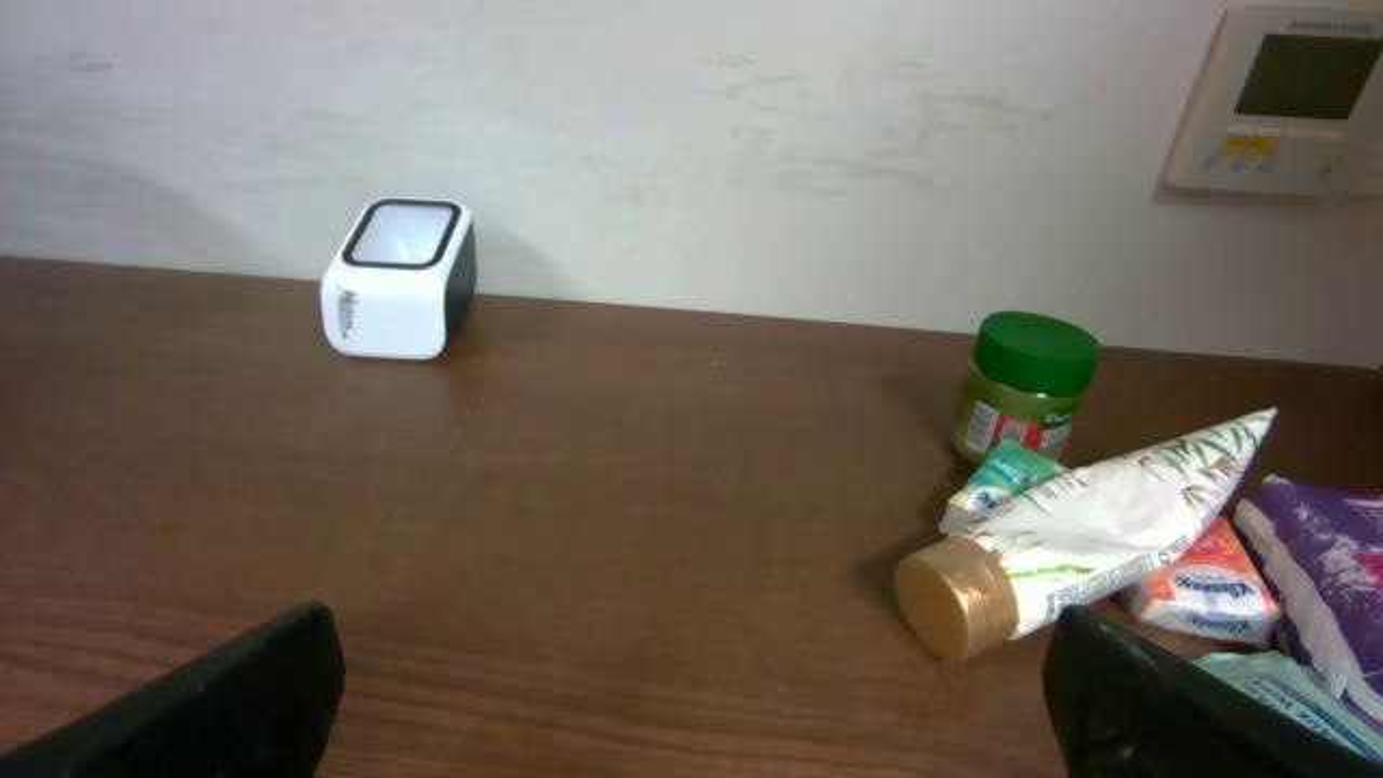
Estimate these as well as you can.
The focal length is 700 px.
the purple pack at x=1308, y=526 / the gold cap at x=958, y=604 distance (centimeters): 18
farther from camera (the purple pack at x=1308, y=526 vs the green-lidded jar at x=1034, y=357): green-lidded jar
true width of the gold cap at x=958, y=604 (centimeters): 5
